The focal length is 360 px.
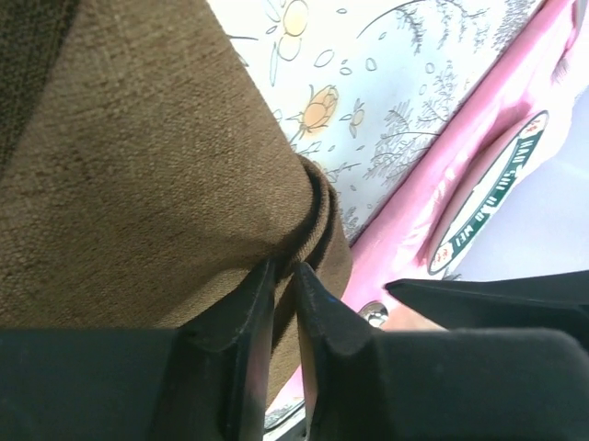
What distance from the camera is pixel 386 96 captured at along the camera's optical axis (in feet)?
0.557

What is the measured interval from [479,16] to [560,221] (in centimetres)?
65.6

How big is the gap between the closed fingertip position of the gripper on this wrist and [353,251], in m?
0.105

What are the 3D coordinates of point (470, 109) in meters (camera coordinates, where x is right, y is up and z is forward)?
(0.127, 0.079, 0.247)

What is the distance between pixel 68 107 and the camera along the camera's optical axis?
0.066 meters

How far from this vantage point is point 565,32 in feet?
0.994

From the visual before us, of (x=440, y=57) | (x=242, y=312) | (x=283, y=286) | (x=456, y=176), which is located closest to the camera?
(x=242, y=312)

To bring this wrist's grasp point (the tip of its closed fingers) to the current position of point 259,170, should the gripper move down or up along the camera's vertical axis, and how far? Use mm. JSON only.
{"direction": "up", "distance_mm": 34}

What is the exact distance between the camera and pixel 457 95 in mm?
230

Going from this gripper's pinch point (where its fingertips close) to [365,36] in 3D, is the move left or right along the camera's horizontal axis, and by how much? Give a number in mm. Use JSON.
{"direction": "right", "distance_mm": 31}

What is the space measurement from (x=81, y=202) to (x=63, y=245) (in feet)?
0.037

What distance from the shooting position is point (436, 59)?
184 millimetres

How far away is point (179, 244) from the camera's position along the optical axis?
10.4 centimetres

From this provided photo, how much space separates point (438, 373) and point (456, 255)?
47.0 centimetres

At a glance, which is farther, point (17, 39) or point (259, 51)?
point (259, 51)

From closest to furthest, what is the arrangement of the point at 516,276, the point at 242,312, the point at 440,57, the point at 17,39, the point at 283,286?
the point at 17,39 → the point at 242,312 → the point at 283,286 → the point at 440,57 → the point at 516,276

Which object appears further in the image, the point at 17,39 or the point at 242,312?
the point at 242,312

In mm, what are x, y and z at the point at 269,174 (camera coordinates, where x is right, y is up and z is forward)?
(-6, 16, 116)

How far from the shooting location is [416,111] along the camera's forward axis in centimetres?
20.2

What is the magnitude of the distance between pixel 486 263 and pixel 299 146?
2.443 feet

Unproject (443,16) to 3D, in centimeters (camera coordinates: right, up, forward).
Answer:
(7.2, 9.6, 16.4)

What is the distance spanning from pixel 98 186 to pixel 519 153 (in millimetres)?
463

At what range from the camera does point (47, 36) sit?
0.200 feet

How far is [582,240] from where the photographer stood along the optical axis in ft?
2.183

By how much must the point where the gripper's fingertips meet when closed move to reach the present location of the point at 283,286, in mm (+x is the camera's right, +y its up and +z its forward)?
(0, -8, 0)

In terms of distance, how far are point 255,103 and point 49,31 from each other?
0.050 metres

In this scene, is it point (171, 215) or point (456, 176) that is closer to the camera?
point (171, 215)
